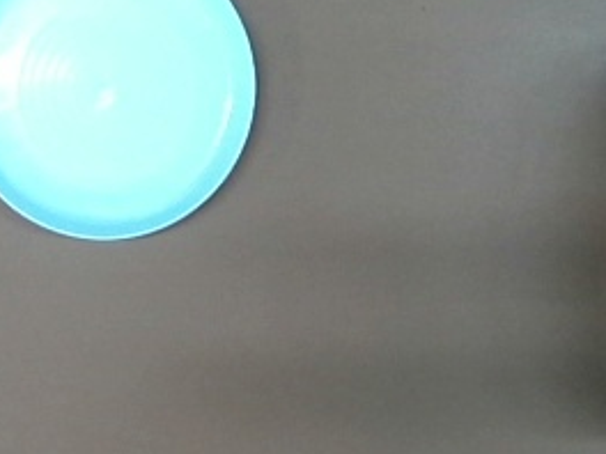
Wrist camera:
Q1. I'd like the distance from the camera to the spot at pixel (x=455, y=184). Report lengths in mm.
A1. 598 millimeters

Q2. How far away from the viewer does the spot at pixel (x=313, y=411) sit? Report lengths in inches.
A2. 23.5 inches

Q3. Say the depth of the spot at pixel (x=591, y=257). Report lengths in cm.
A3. 61.7 centimeters

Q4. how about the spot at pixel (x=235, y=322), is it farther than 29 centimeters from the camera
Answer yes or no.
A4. yes

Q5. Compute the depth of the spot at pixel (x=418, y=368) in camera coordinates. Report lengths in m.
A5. 0.606 meters

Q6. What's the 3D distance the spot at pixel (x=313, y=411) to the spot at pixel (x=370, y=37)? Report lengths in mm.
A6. 244 millimeters

